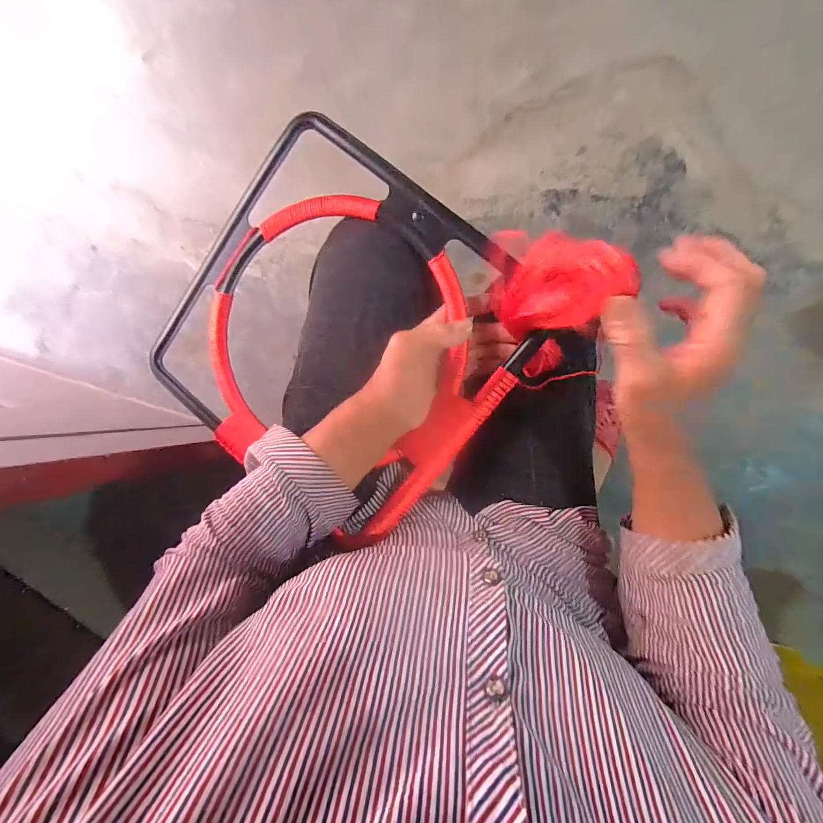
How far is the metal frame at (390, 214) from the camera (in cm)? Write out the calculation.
Edge pixels: (223, 227), (475, 434)
True span ≈ 32.1 cm
Span in pixels = √((475 - 223)² + (434 - 227)²) = 326 px
Focal length ≈ 360 px
Depth = focal length · true span / span in pixels = 360 · 32.1 / 326 = 35.4 cm
